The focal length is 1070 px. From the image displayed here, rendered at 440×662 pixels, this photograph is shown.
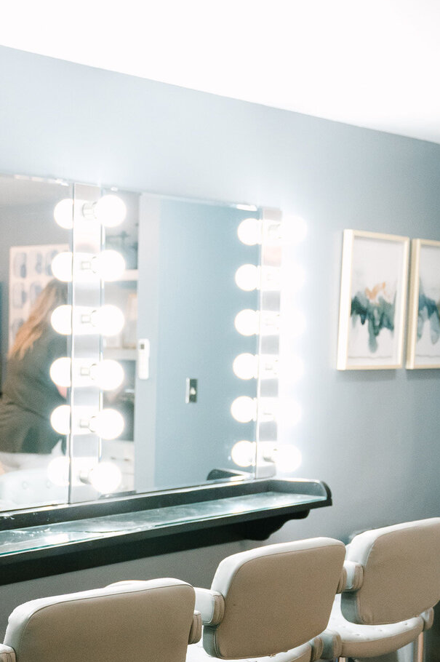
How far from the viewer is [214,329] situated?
11.5ft

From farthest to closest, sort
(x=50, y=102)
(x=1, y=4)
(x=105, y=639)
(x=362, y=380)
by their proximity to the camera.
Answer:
(x=362, y=380) > (x=50, y=102) > (x=1, y=4) > (x=105, y=639)

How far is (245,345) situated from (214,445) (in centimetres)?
36

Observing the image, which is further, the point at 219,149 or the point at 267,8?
the point at 219,149

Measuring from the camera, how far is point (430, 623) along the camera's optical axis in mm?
3211

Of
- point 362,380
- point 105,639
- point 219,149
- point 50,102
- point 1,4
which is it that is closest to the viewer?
point 105,639

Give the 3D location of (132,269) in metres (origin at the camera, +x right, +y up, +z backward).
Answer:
(-0.26, 0.18, -3.18)

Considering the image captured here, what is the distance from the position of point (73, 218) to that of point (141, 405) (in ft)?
1.98

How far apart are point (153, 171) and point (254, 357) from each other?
75 cm

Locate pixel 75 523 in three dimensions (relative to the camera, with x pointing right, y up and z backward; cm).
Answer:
(-40, -54, -294)

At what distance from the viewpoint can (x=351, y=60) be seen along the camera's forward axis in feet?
10.0

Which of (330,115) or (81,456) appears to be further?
(330,115)

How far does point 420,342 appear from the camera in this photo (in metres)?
4.40

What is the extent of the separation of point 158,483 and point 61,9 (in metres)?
1.42

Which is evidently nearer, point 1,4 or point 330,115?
point 1,4

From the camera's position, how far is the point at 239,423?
3.60 m

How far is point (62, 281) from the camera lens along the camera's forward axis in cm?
300

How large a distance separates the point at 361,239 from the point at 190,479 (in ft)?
3.95

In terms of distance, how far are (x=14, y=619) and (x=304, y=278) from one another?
2084 millimetres

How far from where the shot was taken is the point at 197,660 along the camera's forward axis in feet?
8.74

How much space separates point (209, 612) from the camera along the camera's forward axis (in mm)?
2436

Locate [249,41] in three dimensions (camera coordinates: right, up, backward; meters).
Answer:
(0.07, 0.74, -2.85)

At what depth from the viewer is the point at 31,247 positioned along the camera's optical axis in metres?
2.90
